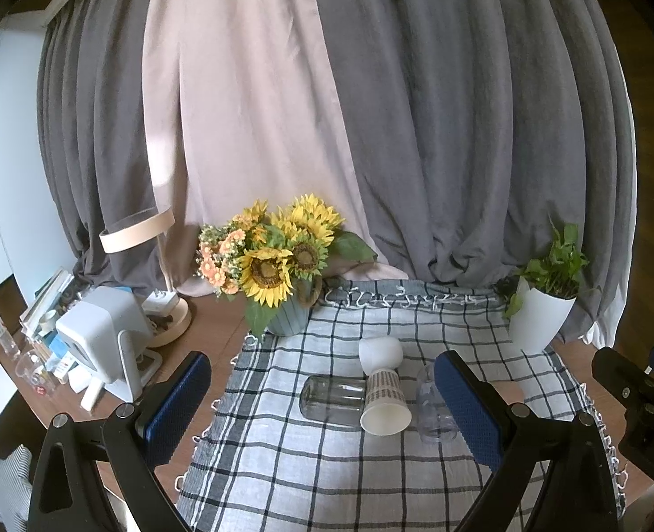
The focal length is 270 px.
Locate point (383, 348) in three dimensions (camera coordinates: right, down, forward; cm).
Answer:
(9.5, 13.7, 43.7)

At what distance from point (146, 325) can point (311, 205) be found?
0.39m

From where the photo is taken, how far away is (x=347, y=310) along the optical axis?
629 mm

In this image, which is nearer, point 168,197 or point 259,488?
point 259,488

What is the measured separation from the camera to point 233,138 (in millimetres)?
497

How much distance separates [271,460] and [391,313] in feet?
1.34

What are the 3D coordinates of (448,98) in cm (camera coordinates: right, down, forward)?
(23.0, -31.7, 41.0)

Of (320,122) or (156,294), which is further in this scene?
(156,294)

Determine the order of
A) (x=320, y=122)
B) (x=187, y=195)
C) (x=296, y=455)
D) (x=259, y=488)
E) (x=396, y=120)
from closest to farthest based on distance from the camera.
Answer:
1. (x=259, y=488)
2. (x=296, y=455)
3. (x=396, y=120)
4. (x=320, y=122)
5. (x=187, y=195)

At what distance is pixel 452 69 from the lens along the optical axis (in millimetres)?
374

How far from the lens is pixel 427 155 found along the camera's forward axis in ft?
1.57

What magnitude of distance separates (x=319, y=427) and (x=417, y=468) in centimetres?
16.4

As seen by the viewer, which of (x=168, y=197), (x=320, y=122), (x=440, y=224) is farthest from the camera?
(x=168, y=197)

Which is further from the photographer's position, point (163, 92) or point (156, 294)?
point (156, 294)

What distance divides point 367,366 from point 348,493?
0.22 m

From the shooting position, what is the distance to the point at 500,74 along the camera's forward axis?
0.32 m

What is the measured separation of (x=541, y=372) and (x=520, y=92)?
1.880ft

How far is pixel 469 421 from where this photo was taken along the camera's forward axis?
0.237ft

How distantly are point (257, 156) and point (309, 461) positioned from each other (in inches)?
22.05

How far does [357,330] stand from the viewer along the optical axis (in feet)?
1.86

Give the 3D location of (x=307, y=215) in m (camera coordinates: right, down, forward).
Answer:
(-0.035, -0.089, 0.483)

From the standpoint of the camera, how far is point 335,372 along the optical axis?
0.47m

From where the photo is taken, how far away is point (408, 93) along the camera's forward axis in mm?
426
